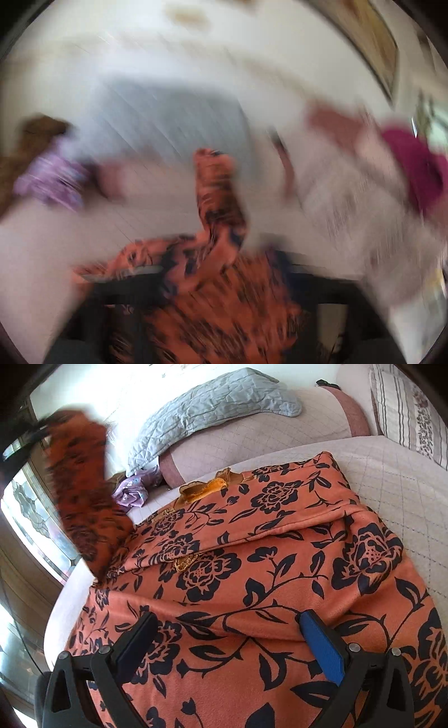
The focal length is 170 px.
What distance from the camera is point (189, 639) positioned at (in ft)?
0.383

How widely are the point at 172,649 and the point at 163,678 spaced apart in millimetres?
25

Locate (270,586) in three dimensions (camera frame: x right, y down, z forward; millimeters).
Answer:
(33, 20, 126)

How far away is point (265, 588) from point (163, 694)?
0.113m

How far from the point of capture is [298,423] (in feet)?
1.075

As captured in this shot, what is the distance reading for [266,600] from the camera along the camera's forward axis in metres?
0.118

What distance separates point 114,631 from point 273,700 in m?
0.172

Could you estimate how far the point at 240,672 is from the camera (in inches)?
3.46

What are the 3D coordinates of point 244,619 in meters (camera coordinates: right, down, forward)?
(0.012, 0.039, 0.107)

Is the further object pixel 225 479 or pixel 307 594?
pixel 225 479

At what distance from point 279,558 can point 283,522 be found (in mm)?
35

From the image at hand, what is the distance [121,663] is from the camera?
0.198 feet

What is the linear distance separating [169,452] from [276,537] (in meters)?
0.526

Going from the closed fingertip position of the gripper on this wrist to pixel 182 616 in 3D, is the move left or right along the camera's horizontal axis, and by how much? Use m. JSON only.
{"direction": "left", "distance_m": 0.034}

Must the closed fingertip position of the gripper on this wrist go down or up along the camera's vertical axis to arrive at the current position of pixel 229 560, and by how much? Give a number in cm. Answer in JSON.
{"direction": "up", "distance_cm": 3.6}

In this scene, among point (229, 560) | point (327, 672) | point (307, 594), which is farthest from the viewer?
point (229, 560)

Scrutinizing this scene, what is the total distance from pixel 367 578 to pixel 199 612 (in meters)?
0.124

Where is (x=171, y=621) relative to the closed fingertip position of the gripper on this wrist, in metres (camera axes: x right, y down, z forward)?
(-0.047, 0.014, 0.002)

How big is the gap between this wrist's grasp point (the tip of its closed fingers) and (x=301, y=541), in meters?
0.084

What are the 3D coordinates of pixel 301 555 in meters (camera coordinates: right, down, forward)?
(0.061, -0.004, 0.133)

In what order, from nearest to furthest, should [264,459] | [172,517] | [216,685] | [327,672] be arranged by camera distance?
[327,672] < [216,685] < [172,517] < [264,459]

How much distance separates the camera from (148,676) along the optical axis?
10.4 centimetres

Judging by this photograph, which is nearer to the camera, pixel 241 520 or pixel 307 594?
pixel 307 594

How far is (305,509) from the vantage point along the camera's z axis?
0.150 meters

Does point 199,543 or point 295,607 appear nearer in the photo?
point 295,607

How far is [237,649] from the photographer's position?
0.326 ft

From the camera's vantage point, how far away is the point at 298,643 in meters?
0.089
